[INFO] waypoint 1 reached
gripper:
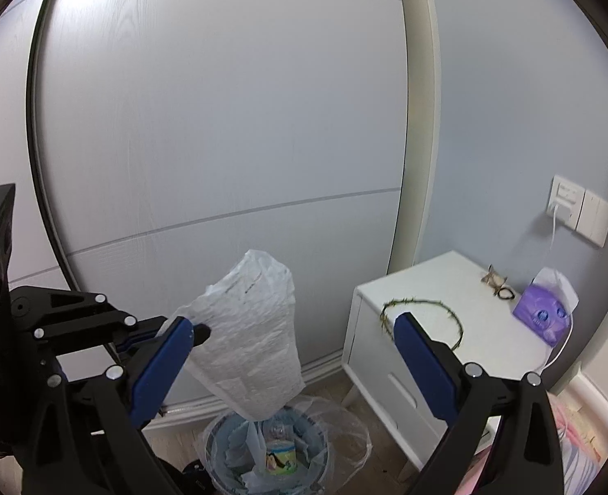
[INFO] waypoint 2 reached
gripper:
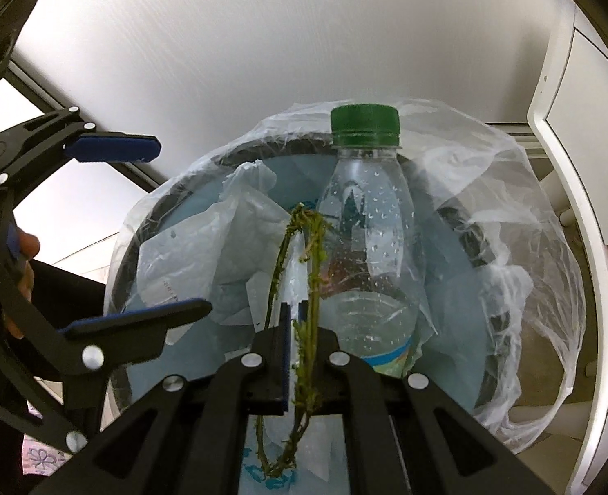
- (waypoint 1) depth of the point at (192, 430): 597 mm
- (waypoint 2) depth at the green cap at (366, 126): 86 mm
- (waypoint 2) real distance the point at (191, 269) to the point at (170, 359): 88 mm
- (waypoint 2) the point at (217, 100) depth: 276 mm
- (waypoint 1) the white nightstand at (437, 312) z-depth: 387 mm
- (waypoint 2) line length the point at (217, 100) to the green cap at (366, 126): 274 mm
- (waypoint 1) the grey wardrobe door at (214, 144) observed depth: 370 mm
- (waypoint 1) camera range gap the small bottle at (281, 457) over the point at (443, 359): 289 mm
